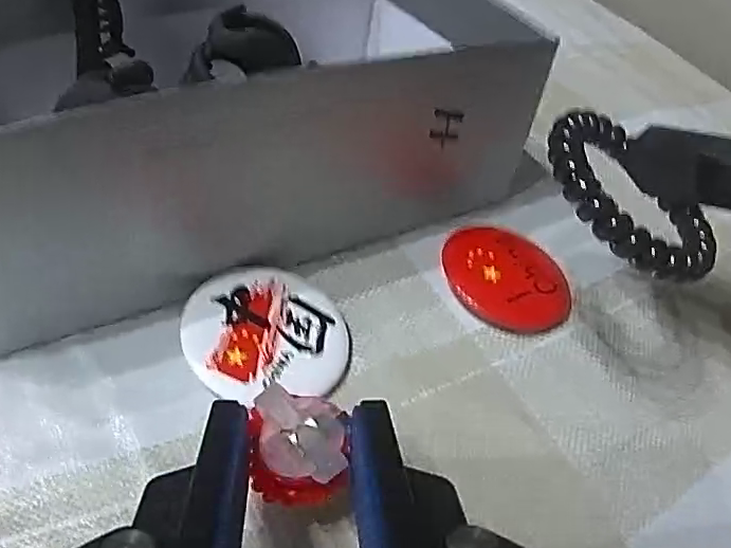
If you wanted to hide one of these under the other, which would go on top, the grey box @ (47, 223) or the red tag @ (506, 280)?
The grey box.

Should a planner that only sees the left half of the picture be able to grasp the grey box @ (47, 223)?
Yes.

